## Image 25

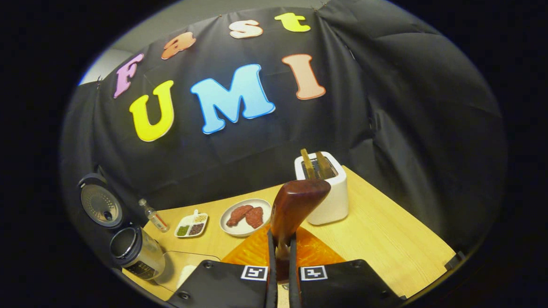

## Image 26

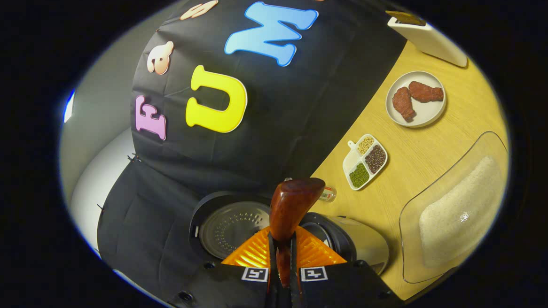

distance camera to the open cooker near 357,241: 16.8 centimeters.
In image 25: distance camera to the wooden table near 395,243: 20.1 centimeters.
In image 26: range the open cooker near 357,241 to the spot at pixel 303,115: 55.8 centimeters.
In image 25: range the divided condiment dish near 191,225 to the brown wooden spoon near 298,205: 62.5 centimeters.
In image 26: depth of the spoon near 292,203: 8.3 centimeters.
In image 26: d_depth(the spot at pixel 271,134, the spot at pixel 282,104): 9.2 centimeters.
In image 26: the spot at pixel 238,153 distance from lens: 78.0 centimeters.
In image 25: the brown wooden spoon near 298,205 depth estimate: 7.9 centimeters.
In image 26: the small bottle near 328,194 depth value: 48.7 centimeters.
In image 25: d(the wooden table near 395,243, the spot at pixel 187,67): 114.6 centimeters.
